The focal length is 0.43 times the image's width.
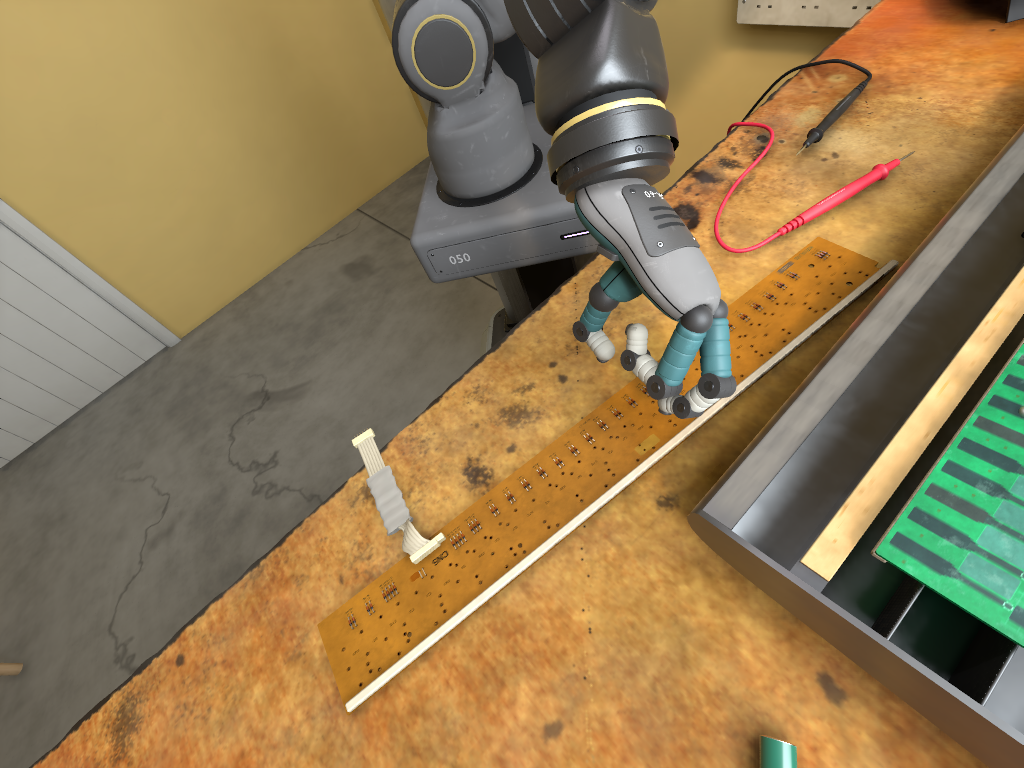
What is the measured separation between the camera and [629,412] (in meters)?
0.323

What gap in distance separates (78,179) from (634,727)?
216.7 centimetres

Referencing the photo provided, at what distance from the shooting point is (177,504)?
144.2 cm

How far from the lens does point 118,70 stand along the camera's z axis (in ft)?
4.893

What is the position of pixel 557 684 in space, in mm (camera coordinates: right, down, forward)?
(24, 157, 245)

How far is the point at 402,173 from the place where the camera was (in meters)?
2.275

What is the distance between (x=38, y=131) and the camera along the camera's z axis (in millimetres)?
1443

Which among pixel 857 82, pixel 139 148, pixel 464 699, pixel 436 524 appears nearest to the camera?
pixel 464 699

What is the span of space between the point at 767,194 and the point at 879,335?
21.2 cm

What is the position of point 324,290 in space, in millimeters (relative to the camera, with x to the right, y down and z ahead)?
(-757, -378, 1893)

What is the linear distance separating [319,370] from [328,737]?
1489 millimetres

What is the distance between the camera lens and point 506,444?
33.8 centimetres

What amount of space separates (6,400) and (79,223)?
71.6cm

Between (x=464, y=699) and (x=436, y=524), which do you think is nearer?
(x=464, y=699)

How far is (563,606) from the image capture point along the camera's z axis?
266mm

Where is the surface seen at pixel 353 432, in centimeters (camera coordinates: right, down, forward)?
(-47.7, 14.6, 141.1)

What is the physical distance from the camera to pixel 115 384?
1924 mm

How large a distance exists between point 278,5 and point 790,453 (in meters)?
2.218

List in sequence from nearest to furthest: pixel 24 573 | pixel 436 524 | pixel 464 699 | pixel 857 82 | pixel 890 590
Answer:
1. pixel 890 590
2. pixel 464 699
3. pixel 436 524
4. pixel 857 82
5. pixel 24 573

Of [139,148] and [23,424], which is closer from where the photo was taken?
[139,148]

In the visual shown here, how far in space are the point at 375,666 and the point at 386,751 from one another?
0.135 feet

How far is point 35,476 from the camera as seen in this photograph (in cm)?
172.0

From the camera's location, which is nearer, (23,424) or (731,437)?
(731,437)
